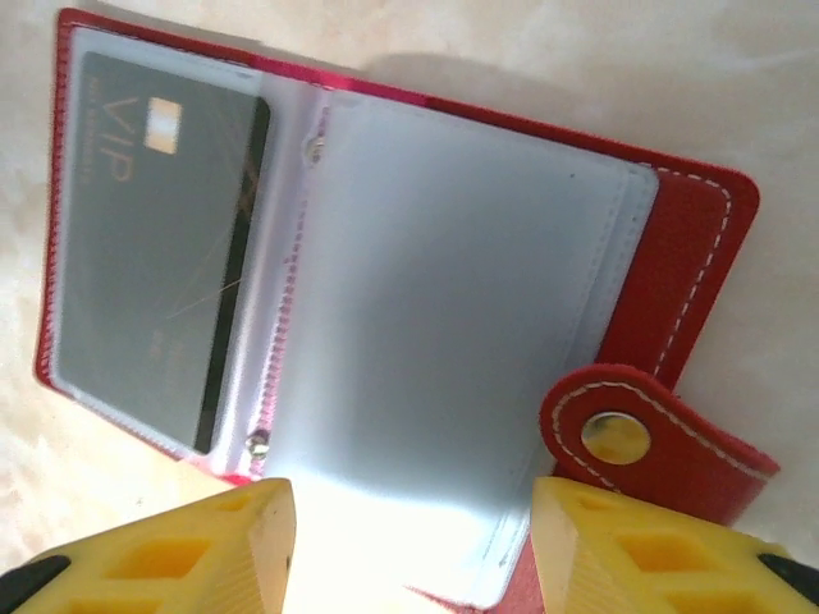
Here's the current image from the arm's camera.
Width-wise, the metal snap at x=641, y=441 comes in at 1.0 cm.
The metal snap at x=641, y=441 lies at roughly 7.9 cm from the camera.
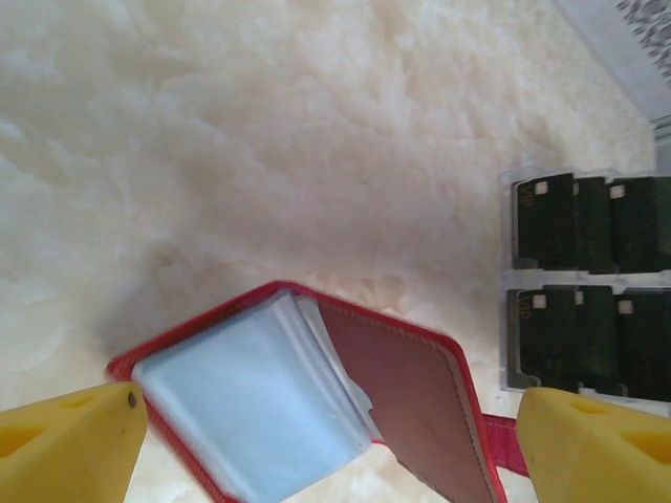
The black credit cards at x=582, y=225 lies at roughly 35.6 cm from the camera.
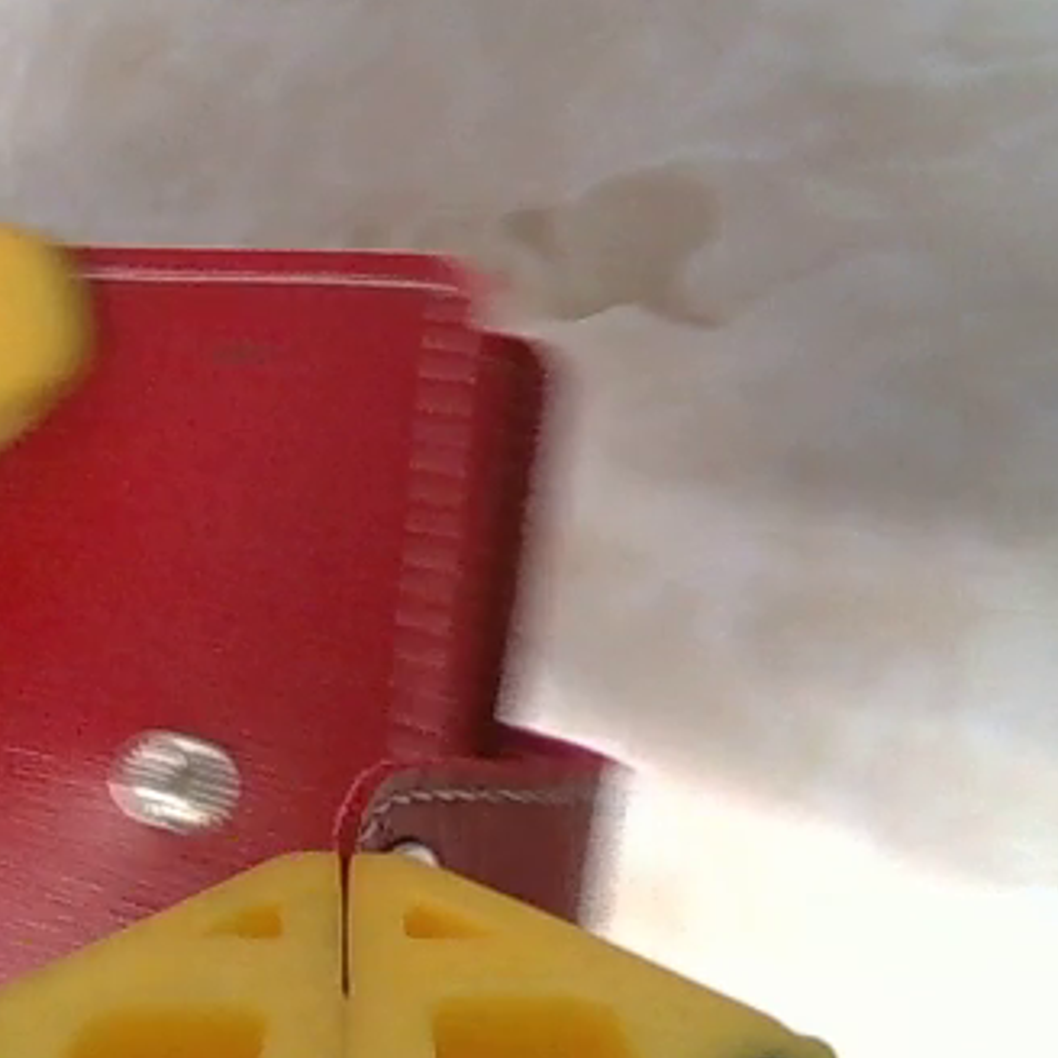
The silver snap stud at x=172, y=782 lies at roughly 12.1 cm from the camera.
